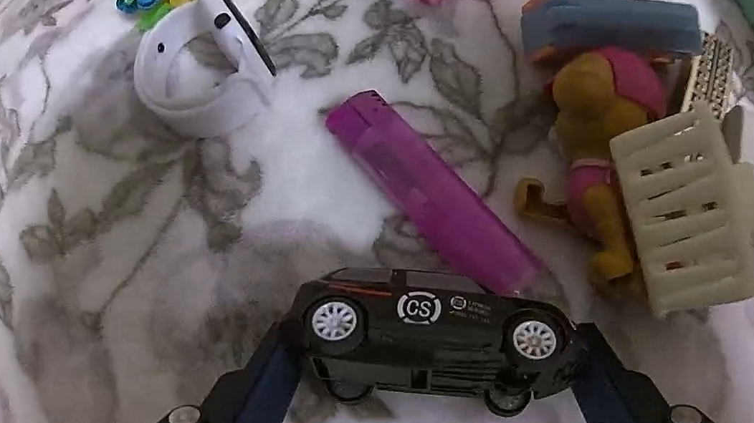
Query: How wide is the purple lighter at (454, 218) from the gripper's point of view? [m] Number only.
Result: 0.019
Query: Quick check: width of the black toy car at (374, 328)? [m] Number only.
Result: 0.029
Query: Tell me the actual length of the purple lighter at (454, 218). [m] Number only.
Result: 0.080
